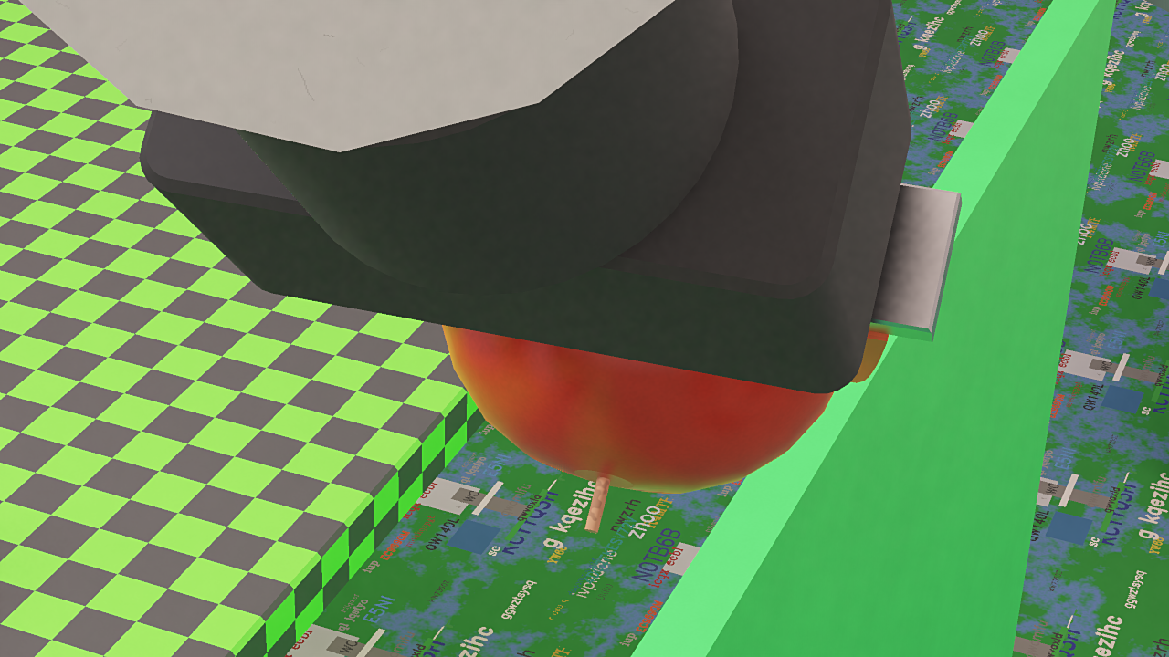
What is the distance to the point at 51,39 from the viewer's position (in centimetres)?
133.2

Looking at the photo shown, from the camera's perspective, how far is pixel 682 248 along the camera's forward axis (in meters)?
0.33

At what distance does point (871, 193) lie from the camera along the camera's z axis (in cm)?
34.5

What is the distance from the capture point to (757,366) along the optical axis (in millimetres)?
359

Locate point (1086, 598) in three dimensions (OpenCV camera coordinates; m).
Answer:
(0.437, 0.235, 2.050)

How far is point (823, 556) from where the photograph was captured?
0.82 m

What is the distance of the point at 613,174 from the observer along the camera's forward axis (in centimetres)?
30.0

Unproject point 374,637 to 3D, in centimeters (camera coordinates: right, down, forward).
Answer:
(-17.6, 25.9, 197.2)

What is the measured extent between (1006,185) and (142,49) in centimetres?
85.1

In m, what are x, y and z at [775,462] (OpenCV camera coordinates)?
(0.064, 0.044, 0.782)

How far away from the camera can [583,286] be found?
1.114 feet

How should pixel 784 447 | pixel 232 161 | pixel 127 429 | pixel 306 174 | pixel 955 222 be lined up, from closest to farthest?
pixel 306 174 → pixel 232 161 → pixel 955 222 → pixel 784 447 → pixel 127 429

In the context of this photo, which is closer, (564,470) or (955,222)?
(955,222)

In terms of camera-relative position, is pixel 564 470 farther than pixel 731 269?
Yes

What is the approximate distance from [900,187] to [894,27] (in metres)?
0.04

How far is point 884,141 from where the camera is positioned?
13.70 inches

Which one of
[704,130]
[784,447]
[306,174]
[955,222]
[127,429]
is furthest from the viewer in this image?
[127,429]

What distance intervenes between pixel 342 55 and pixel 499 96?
0.02 metres

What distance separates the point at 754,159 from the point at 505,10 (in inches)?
5.11

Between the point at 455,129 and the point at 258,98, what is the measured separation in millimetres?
81

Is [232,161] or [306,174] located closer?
[306,174]

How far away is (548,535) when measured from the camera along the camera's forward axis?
2.10 m
